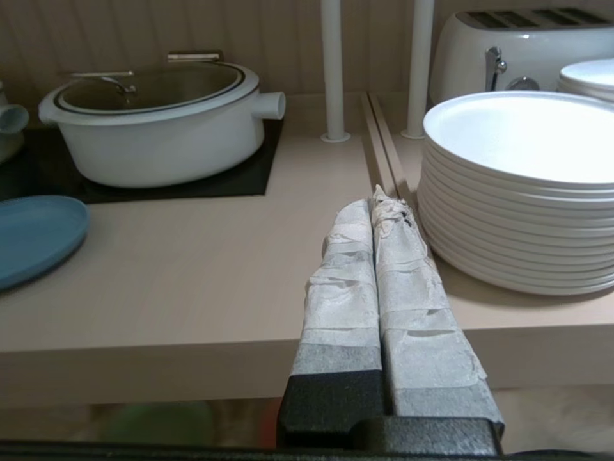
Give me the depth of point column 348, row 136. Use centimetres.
~67.1cm.

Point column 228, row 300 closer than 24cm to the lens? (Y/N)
N.

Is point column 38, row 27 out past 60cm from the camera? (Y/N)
Y.

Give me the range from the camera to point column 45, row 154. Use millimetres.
~709mm.

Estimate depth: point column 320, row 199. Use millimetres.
~519mm.

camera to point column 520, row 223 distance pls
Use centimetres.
~31.4cm.

